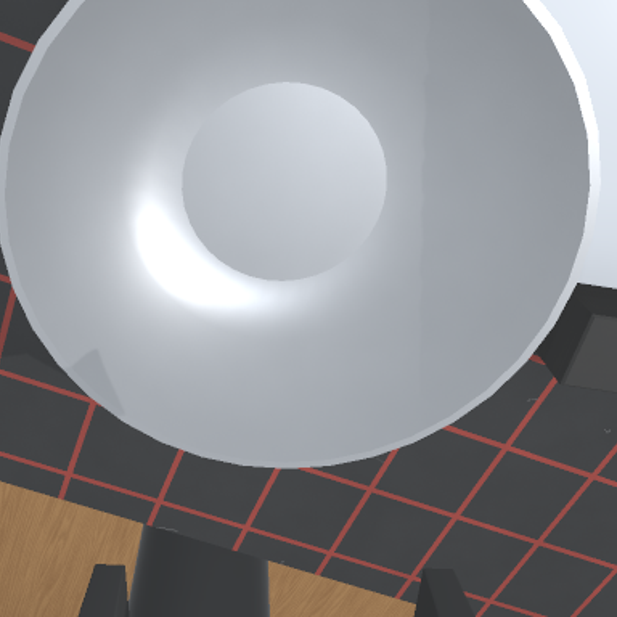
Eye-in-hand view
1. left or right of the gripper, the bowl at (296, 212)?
Hmm, right.
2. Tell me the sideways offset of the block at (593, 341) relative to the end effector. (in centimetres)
Should be 12.6 centimetres right.
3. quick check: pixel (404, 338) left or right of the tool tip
From what I can see, right.
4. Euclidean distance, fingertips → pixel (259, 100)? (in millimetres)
Close to 168 millimetres.
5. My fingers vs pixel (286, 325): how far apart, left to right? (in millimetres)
14 millimetres right.
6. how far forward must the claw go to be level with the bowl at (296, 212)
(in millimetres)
148 millimetres along the approach axis.
